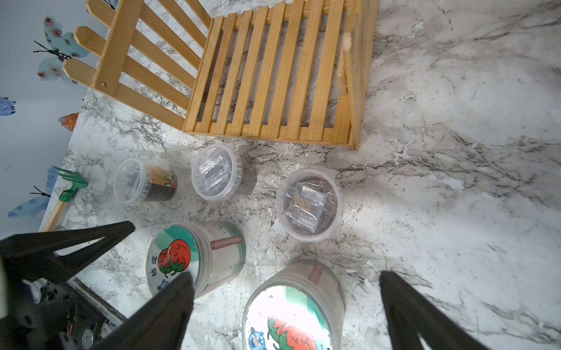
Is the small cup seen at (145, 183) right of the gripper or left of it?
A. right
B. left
B
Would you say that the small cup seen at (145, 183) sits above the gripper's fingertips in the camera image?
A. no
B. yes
B
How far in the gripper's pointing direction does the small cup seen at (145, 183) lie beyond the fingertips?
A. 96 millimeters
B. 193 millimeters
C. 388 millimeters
B
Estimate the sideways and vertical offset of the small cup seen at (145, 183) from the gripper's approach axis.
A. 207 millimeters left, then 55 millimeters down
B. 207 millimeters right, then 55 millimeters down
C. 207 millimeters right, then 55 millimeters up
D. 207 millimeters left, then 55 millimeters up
A
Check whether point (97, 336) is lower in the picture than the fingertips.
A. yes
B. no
A
